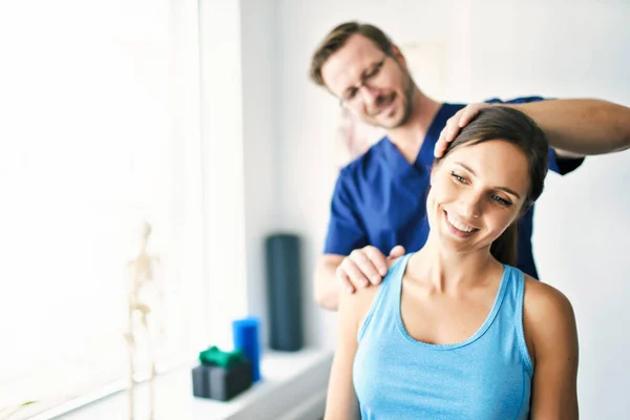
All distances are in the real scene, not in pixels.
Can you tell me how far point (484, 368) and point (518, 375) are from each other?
0.20 ft

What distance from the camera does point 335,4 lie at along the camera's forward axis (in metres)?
2.20

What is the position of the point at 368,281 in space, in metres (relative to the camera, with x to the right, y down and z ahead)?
(0.11, 0.15, 1.21)

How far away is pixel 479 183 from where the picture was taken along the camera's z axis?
3.37 feet

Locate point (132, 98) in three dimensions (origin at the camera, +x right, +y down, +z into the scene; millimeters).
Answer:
(-621, -381, 1931)

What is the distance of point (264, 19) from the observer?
2.25 meters

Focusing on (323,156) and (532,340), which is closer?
(532,340)

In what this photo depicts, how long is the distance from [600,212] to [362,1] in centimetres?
113

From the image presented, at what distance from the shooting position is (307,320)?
2391 mm

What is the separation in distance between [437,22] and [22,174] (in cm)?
142

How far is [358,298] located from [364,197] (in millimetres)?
540

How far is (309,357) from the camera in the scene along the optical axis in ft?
7.26

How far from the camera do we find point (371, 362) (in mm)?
1107

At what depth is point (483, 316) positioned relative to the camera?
3.54 feet

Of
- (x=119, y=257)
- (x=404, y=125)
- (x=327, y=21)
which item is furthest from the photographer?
(x=327, y=21)

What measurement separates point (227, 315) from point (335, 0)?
1.29 m

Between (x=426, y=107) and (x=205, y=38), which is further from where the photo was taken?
(x=205, y=38)

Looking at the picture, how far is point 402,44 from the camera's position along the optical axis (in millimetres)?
2061

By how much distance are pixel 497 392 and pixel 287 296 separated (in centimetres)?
130

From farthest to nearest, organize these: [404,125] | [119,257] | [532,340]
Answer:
[119,257] > [404,125] > [532,340]

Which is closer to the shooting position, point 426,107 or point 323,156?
point 426,107

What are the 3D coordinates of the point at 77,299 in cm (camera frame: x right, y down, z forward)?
(-74, 28, 175)

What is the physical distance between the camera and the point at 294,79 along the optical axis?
232 cm
